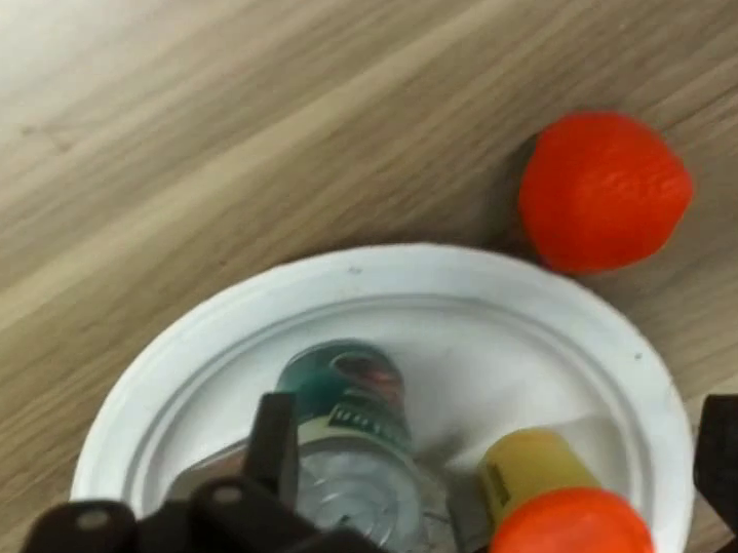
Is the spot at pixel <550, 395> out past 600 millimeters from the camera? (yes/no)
no
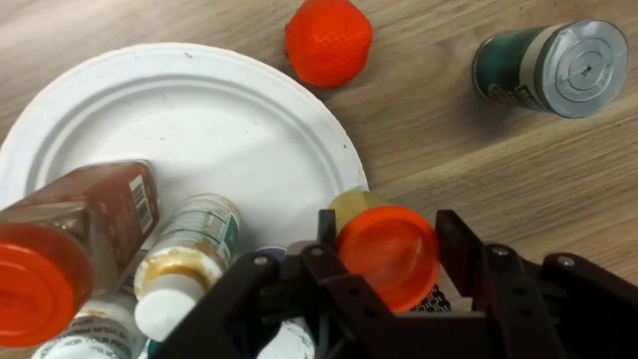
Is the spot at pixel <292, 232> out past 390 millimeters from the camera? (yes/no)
no
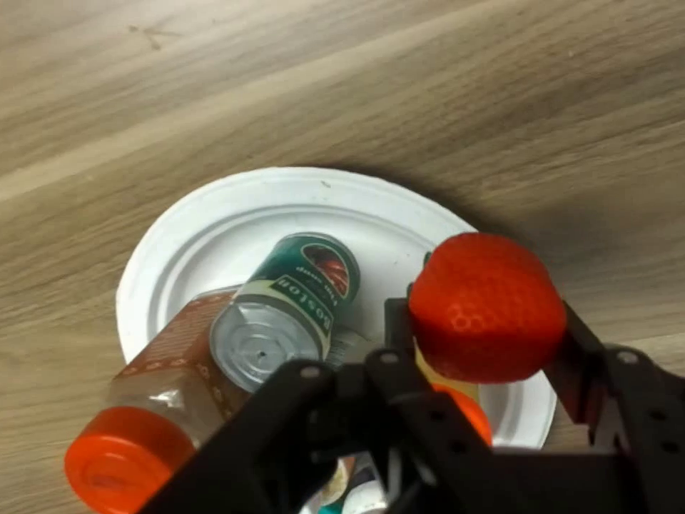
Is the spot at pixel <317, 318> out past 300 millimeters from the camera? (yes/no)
no
